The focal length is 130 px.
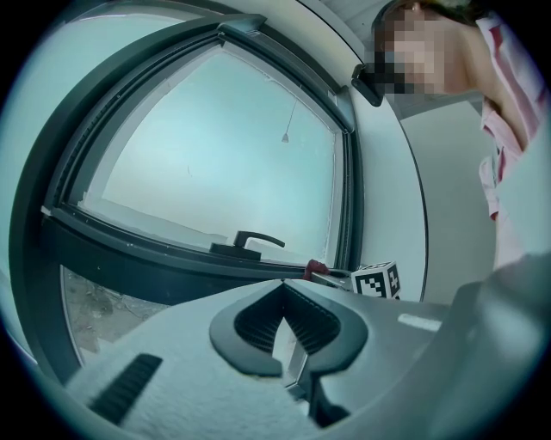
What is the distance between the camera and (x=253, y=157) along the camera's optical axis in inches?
13.91

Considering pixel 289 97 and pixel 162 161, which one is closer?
pixel 162 161

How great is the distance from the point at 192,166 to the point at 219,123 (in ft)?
0.505

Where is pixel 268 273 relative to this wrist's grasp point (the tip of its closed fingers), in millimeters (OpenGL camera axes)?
(-30, -72, -166)

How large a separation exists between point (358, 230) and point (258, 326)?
54.3cm

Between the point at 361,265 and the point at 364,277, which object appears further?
the point at 361,265

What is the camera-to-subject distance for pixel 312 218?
486 mm

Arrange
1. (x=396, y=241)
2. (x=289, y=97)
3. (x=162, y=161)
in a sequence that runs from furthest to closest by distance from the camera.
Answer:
(x=289, y=97)
(x=396, y=241)
(x=162, y=161)

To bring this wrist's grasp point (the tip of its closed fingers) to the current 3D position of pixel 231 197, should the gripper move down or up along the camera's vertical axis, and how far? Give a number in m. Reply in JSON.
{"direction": "up", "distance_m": 0.105}

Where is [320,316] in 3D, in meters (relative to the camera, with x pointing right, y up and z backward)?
(0.026, -0.061, -0.066)

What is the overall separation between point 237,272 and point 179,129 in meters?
0.365

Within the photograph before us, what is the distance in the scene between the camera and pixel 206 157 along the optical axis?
27.8 cm

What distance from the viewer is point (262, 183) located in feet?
1.197

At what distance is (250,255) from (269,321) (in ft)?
0.698

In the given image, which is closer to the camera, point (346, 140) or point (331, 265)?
point (331, 265)

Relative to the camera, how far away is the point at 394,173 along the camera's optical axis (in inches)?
18.10

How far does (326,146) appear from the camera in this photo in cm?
59.2

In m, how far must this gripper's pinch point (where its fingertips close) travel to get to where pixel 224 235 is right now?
0.224

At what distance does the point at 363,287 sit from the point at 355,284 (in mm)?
17

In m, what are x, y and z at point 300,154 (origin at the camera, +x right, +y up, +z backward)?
(0.089, 0.249, -0.473)

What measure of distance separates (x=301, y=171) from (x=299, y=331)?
0.471m

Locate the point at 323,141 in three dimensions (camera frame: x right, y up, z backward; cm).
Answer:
(22.6, 38.4, -57.7)

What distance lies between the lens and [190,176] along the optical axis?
10.12 inches

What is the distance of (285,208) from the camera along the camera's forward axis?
409 mm

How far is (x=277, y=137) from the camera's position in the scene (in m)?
0.411

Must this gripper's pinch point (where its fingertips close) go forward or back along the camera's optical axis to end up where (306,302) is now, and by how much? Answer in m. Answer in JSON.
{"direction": "back", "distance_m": 0.032}

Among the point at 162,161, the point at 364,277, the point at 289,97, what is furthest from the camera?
the point at 289,97
